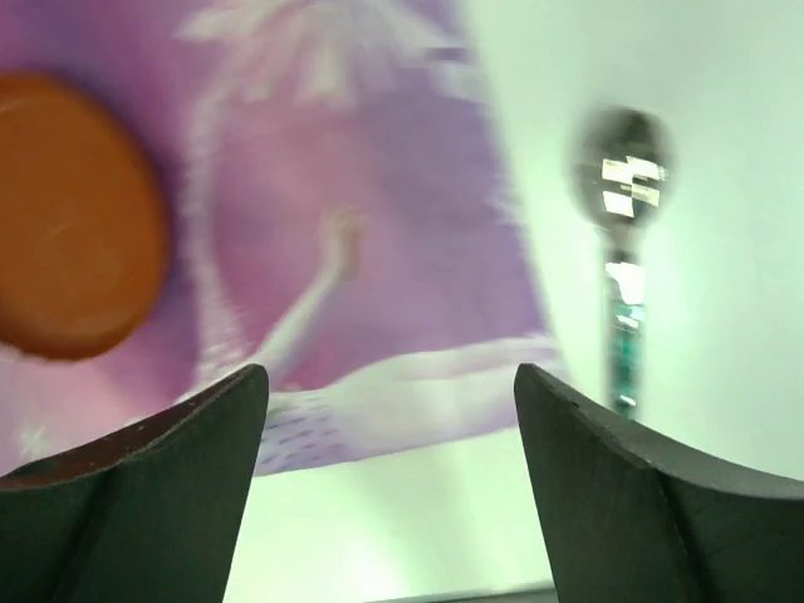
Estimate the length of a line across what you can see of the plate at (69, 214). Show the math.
Physical size ≈ 16.5 cm
Opposite edges: (85, 96), (85, 358)
Size in pixels = 358 − 96 = 262 px
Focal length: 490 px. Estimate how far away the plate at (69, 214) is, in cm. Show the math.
Depth = focal length × physical size / size in pixels = 490 × 16.5 / 262 = 30.9 cm
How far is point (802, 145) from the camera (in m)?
0.24
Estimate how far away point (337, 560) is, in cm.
36.6
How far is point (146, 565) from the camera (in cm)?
7.9
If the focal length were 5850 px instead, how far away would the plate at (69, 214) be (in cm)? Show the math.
Depth = focal length × physical size / size in pixels = 5850 × 16.5 / 262 = 368.4 cm
